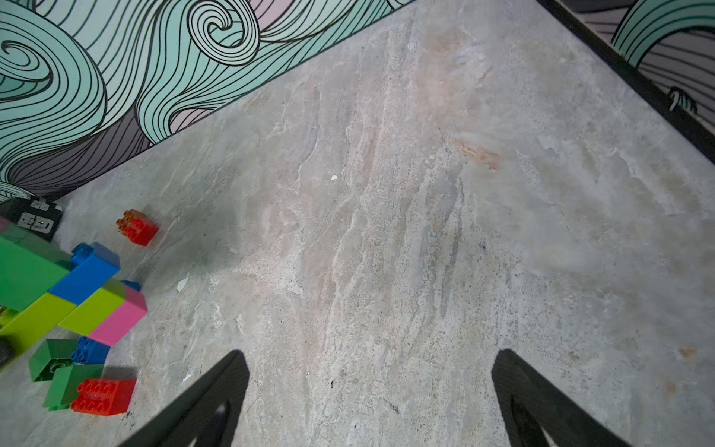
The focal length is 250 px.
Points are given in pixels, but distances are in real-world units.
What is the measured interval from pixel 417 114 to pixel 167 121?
53.1 centimetres

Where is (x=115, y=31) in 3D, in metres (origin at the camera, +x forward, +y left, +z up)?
(0.408, 0.406, 0.287)

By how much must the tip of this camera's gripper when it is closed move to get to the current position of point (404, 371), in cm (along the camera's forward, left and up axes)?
(12.3, -3.5, -7.1)

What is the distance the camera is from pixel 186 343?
296mm

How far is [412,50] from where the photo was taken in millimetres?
376

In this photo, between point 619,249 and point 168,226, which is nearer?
point 619,249

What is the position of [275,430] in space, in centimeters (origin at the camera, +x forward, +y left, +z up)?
(23.1, 8.2, -18.0)

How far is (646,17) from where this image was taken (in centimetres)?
24.7

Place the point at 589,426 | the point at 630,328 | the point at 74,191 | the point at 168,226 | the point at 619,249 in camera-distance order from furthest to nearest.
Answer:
1. the point at 74,191
2. the point at 168,226
3. the point at 619,249
4. the point at 630,328
5. the point at 589,426

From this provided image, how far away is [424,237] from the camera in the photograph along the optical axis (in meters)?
0.260

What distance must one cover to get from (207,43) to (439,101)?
1.382 ft

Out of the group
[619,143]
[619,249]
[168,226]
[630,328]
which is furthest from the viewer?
[168,226]

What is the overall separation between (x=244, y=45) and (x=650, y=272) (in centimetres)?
61.2

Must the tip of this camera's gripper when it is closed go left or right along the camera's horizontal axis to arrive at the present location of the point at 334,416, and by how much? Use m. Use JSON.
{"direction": "left", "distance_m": 0.027}

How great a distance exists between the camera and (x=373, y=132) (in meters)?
0.336

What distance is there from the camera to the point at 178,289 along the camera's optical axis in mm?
331

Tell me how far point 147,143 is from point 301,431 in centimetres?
63.4

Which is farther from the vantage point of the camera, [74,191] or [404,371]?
[74,191]

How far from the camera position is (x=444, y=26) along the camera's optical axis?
1.232ft

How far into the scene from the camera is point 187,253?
1.155ft

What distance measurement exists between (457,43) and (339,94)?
18.0cm

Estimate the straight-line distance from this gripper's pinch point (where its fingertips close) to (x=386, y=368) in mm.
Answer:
149

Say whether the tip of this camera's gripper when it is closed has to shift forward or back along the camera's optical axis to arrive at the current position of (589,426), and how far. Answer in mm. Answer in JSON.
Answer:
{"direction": "back", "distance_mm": 34}

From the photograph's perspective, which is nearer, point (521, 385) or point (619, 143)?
point (521, 385)

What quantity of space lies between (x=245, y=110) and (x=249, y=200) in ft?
0.634

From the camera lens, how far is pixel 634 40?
260 millimetres

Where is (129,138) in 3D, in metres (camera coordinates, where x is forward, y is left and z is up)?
(0.538, 0.504, 0.166)
